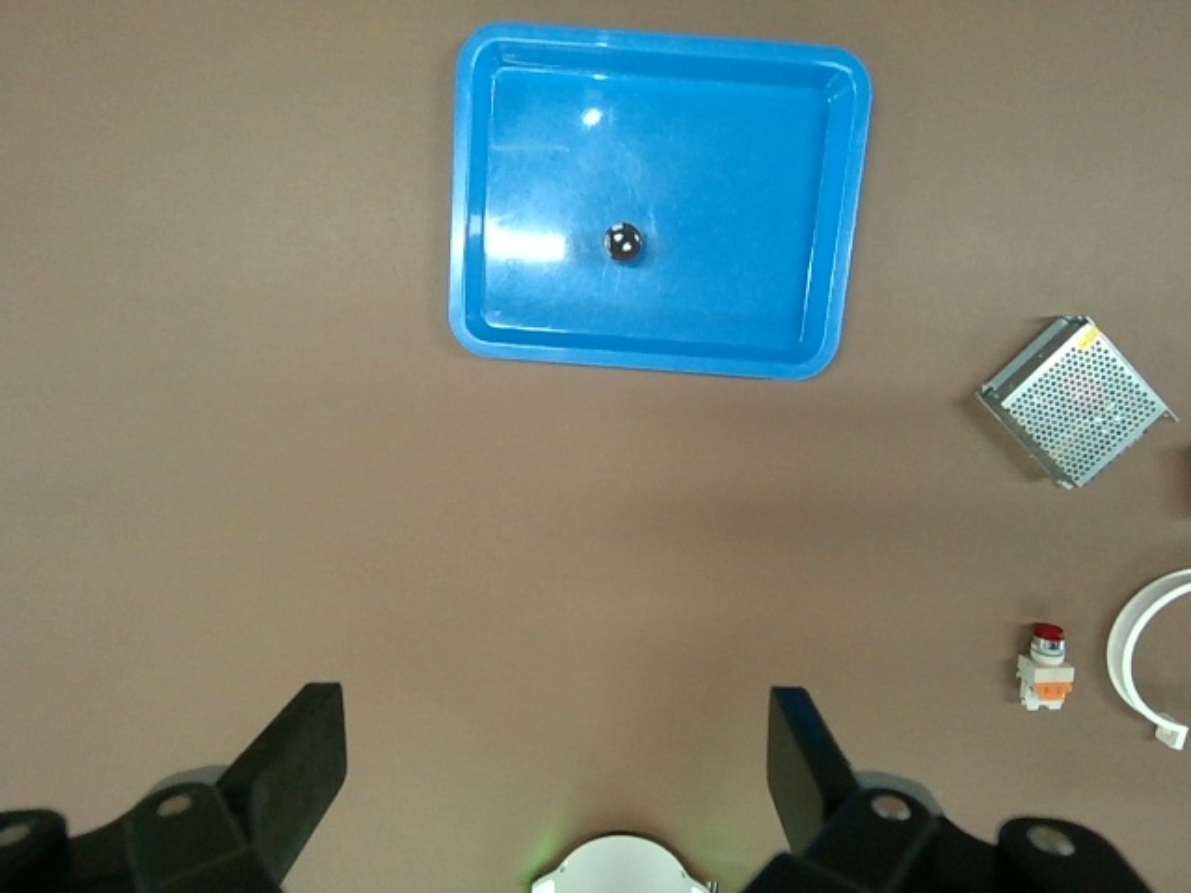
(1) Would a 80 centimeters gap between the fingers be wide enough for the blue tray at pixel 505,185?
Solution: Yes.
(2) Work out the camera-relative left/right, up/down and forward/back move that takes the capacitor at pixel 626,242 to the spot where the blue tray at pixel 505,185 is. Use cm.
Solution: 10.2 centimeters left / 6.0 centimeters up / 3.6 centimeters forward.
